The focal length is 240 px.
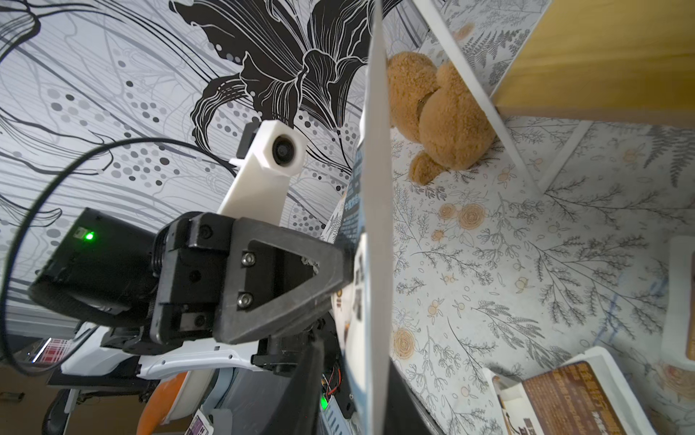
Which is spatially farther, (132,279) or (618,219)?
(618,219)

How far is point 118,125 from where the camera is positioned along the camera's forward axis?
0.463 meters

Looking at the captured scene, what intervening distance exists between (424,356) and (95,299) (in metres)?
0.350

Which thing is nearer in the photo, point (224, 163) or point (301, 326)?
point (301, 326)

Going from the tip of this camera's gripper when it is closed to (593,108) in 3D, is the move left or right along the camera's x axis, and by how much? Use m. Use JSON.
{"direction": "right", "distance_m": 0.156}

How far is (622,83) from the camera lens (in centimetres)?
14.5

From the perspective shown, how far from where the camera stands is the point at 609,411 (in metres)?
0.189

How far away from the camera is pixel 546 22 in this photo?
197 mm

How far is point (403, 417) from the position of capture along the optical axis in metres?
0.061

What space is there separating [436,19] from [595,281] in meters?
0.271

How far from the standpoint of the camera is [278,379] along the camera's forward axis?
56.3 cm

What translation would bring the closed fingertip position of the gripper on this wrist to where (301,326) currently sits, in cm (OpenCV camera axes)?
(-2.6, 1.0, 5.1)

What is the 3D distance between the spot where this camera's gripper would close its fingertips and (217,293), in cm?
9.0

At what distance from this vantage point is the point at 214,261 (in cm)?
14.6

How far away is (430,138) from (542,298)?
23.3cm

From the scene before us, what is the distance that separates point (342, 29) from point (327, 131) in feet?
0.747

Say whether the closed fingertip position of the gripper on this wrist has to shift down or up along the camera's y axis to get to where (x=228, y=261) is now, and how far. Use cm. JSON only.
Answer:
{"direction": "up", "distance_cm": 2.6}

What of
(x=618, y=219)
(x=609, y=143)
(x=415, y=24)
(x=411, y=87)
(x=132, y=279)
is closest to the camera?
(x=132, y=279)

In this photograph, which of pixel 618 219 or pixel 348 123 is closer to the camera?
pixel 618 219

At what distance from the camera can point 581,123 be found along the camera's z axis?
0.295m

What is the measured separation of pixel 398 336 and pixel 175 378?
0.728m

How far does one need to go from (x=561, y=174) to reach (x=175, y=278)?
0.396m

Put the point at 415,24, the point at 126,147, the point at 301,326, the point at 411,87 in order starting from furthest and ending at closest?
the point at 415,24 → the point at 126,147 → the point at 411,87 → the point at 301,326

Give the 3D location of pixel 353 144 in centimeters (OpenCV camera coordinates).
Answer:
(2.8, -19.9, 71.1)

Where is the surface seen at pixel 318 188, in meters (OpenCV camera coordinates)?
(-0.073, -0.078, 0.701)

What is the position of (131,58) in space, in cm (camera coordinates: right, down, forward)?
(-39.0, -27.2, 44.4)

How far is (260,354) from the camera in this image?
0.357 metres
